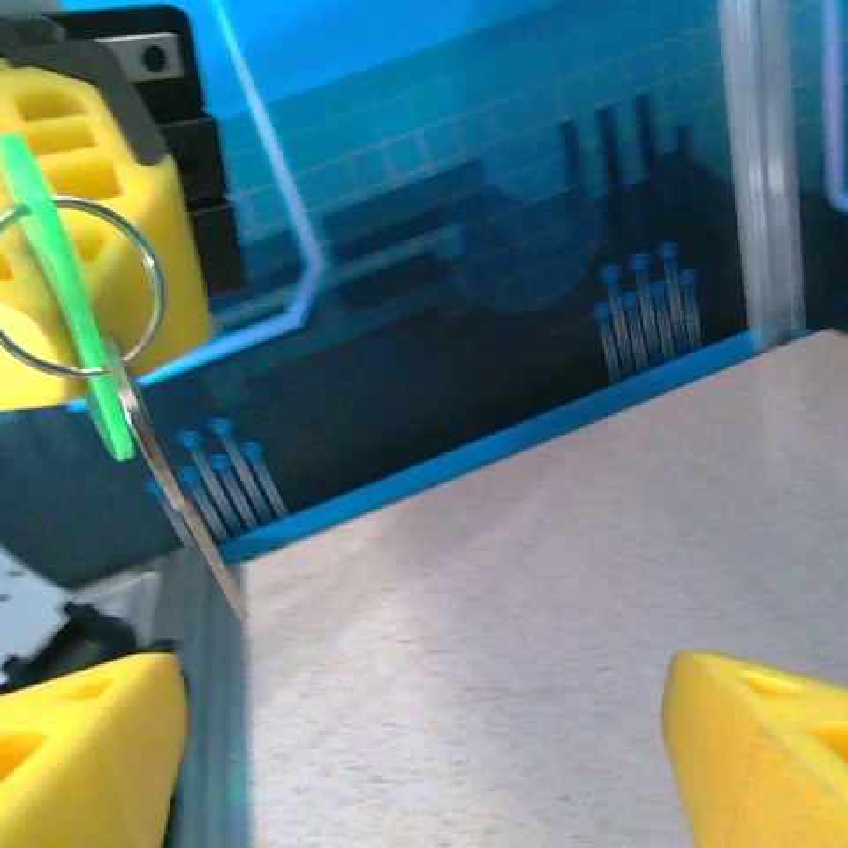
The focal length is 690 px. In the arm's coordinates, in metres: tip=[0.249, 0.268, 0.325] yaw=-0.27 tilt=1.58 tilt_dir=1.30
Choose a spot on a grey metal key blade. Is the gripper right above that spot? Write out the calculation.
Grey metal key blade: pixel (124, 384)
Where the gripper would land: below the picture
Error right in the picture ≈ -0.033 m
Error up in the picture ≈ 0.025 m
Picture right, in the arm's axes = (cos(yaw), sin(yaw)) = (cos(-0.27), sin(-0.27)) = (0.964, -0.267)
Picture up, in the arm's axes = (-sin(yaw), cos(yaw)) = (0.267, 0.964)
Move = error right × picture right + error up × picture up = -0.033 × (0.964, -0.267) + 0.025 × (0.267, 0.964) = (-0.025, 0.033) m
New position = tip + move = (0.249, 0.268) + (-0.025, 0.033) = (0.224, 0.301) m
Length of the move = √((-0.025)² + 0.033²) = 0.041 m
Lined up (within 0.02 m)? 0.041 ≥ 0.02, so no
